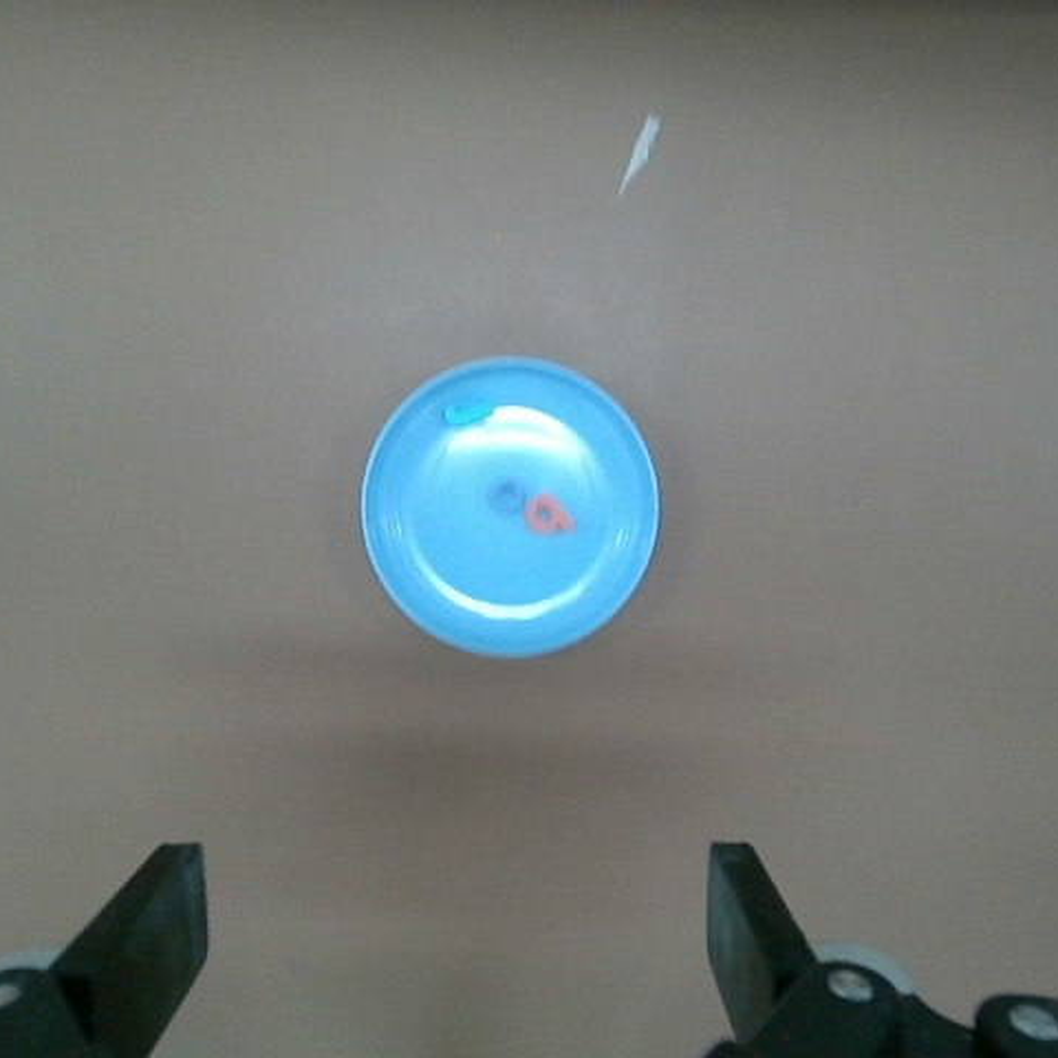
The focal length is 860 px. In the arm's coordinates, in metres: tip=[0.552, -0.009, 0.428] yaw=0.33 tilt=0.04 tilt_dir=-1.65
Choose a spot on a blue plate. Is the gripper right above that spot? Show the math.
Blue plate: pixel (510, 501)
Spot straight below the gripper: (508, 552)
Offset right in the image ≈ 0.003 m
Offset up in the image ≈ 0.035 m
Image right, in the arm's axes = (cos(yaw), sin(yaw)) = (cos(0.33), sin(0.33)) = (0.946, 0.324)
Image up, in the arm's axes = (-sin(yaw), cos(yaw)) = (-0.324, 0.946)
Move = offset right · image right + offset up · image up = 0.003 · (0.946, 0.324) + 0.035 · (-0.324, 0.946) = (-0.009, 0.034) m
New position = tip + move = (0.552, -0.009) + (-0.009, 0.034) = (0.543, 0.025) m
Distance to move = √((-0.009)² + 0.034²) = 0.035 m
Lined up (within 0.02 m)? 0.035 ≥ 0.02, so no
